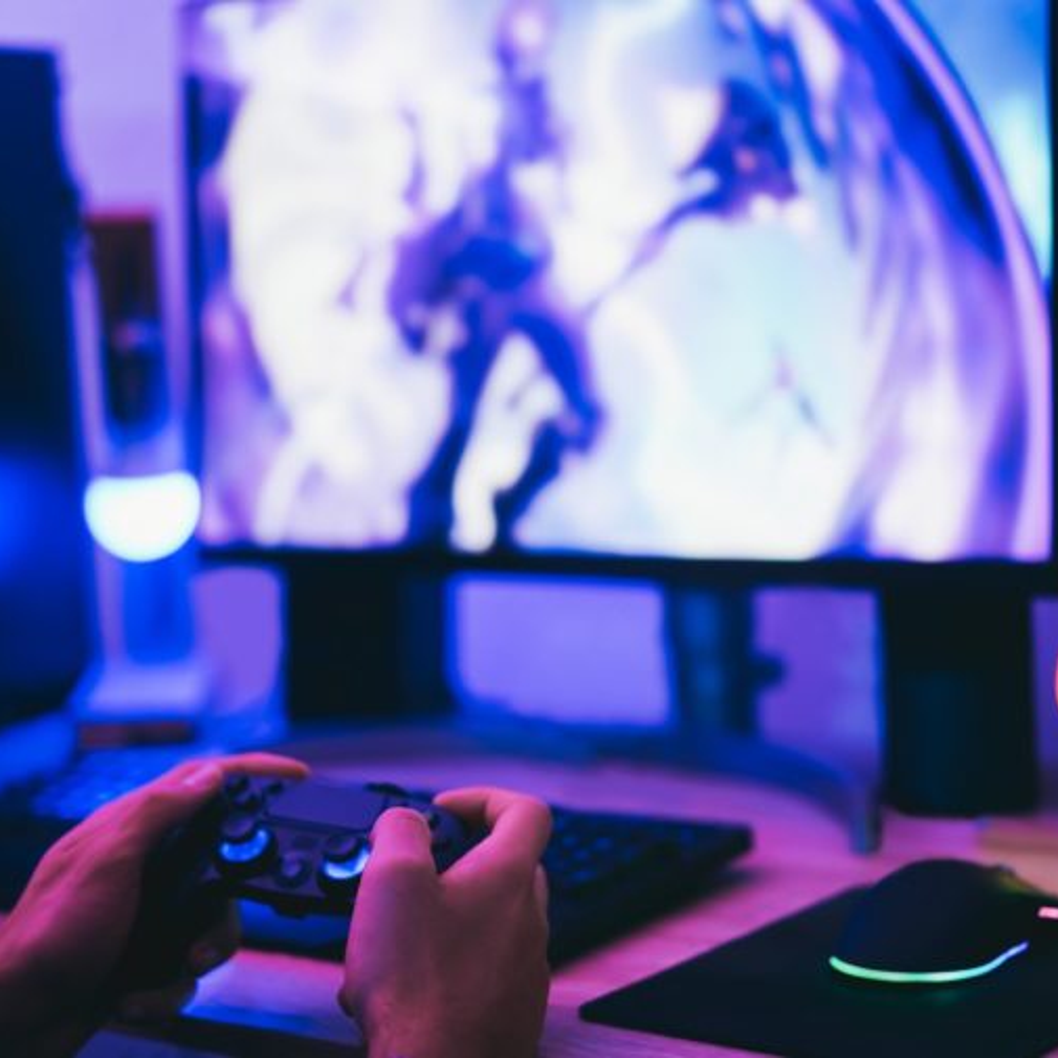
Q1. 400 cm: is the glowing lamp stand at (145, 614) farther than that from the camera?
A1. No.

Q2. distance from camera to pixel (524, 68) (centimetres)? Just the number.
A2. 138

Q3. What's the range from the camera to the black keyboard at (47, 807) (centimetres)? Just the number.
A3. 127

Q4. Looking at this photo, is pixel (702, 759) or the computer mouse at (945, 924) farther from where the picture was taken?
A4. pixel (702, 759)

